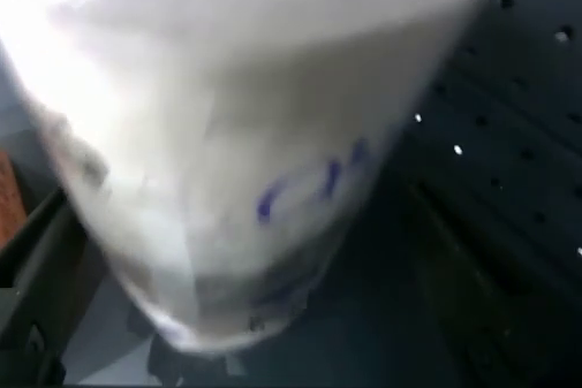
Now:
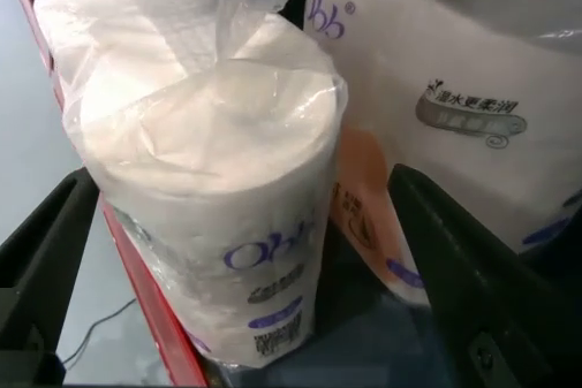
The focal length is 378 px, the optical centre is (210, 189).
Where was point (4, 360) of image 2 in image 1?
on the gripper
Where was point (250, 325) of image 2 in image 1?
moved
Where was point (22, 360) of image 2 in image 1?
on the gripper
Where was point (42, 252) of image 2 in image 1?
on the gripper
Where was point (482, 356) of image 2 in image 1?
on the gripper
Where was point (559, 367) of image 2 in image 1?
on the gripper
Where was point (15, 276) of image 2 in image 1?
on the gripper
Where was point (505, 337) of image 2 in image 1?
on the gripper
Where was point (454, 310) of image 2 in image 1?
on the gripper
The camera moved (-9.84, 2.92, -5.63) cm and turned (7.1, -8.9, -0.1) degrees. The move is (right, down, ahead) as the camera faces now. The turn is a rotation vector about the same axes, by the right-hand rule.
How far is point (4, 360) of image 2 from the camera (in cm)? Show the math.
Same point in image 1: it moves with the camera, so can't triangulate
Depth by eye ≈ 6.4 cm
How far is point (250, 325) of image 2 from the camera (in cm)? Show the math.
Same point in image 1: it moved, so can't triangulate
Depth by eye ≈ 14.0 cm
